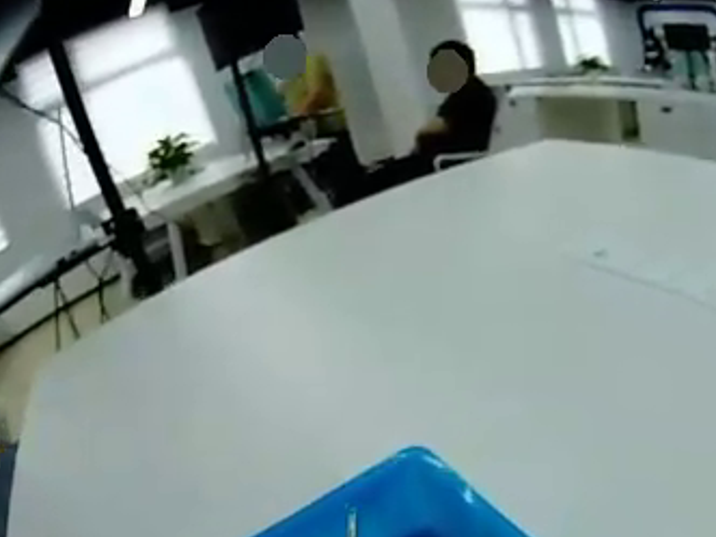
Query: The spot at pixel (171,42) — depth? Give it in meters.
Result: 3.565 m
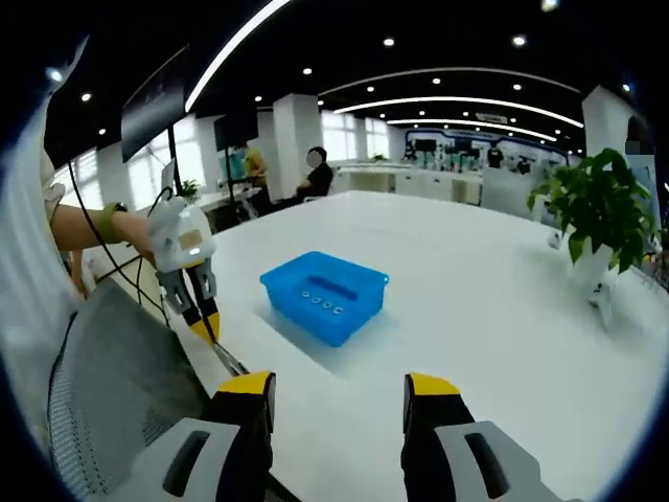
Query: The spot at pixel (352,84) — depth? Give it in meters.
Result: 3.050 m
